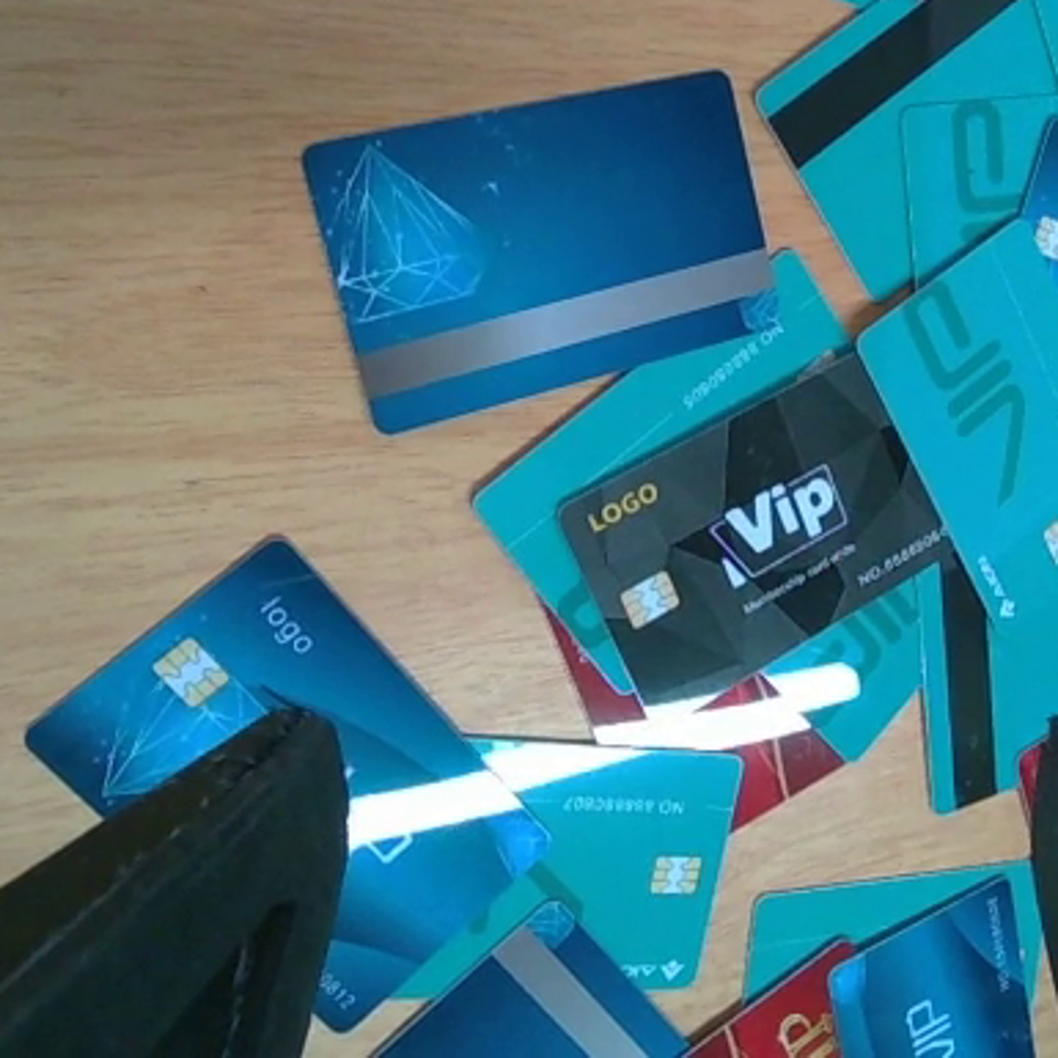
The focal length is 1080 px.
### What's the biggest dimension of the blue VIP card located at (x=520, y=248)?
A) 8 cm B) 18 cm
A) 8 cm

### The blue VIP card located at (x=520, y=248) is how far from the camera?
A) 30 cm B) 20 cm C) 45 cm D) 14 cm
B) 20 cm

### Width across the blue VIP card located at (x=520, y=248), please.
A) 2 cm B) 10 cm C) 5 cm D) 3 cm
C) 5 cm

